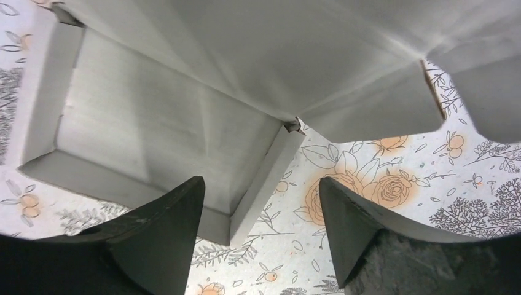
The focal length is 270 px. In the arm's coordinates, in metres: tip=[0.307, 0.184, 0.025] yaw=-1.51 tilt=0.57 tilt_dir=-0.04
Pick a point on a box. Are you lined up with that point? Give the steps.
Box: pixel (125, 127)
Where the gripper would land: (261, 183)
Offset right in the image ≈ -0.079 m
Offset up in the image ≈ 0.030 m
Image right, in the arm's axes = (cos(yaw), sin(yaw)) = (cos(-1.51), sin(-1.51)) = (0.061, -0.998)
Image up, in the arm's axes = (-sin(yaw), cos(yaw)) = (0.998, 0.061)
Move = offset right * image right + offset up * image up = -0.079 * (0.061, -0.998) + 0.030 * (0.998, 0.061) = (0.025, 0.081) m
Goal = tip + move = (0.307, 0.184) + (0.025, 0.081) = (0.332, 0.265) m
Length of the move = sqrt(0.025^2 + 0.081^2) = 0.085 m
Lined up (within 0.02 m)? 0.085 >= 0.02, so no
